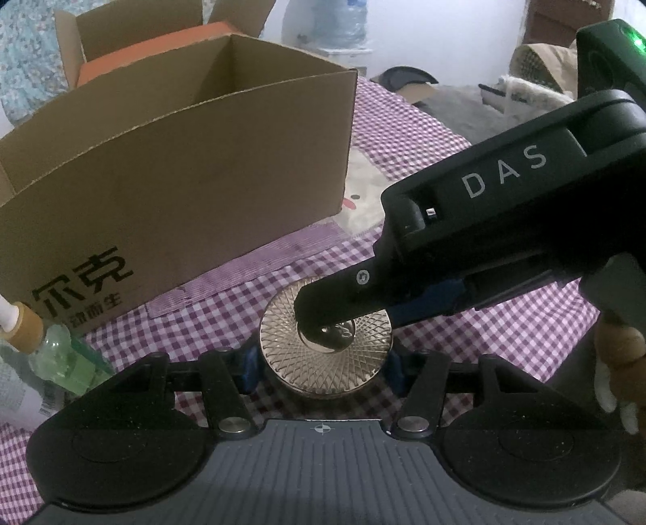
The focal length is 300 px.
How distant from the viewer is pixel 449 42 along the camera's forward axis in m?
1.481

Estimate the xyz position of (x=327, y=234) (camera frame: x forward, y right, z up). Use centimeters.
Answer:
(20.6, 0.2, 2.1)

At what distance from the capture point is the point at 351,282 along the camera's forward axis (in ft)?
0.318

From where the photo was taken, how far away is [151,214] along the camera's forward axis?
0.128 m

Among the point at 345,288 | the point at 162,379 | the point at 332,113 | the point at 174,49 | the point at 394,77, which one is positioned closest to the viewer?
the point at 162,379

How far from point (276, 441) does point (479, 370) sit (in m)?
0.067

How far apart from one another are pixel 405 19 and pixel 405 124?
5.193 feet

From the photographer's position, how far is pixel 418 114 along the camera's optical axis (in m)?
0.341

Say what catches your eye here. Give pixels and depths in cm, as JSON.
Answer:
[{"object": "round gold tin", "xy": [323, 363], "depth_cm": 11.3}, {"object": "open cardboard box", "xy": [181, 181], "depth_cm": 12.7}]

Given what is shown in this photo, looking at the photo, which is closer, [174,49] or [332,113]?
[332,113]

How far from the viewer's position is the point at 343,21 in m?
0.963

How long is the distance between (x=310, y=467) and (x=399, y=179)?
243 mm

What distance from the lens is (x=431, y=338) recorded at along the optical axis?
16.1cm

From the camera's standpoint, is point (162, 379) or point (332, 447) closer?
point (332, 447)

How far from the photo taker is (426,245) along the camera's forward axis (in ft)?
0.208

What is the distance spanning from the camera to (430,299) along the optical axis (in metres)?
0.127

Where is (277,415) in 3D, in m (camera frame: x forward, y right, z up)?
(0.131, -0.022, -0.071)

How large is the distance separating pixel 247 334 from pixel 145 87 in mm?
262
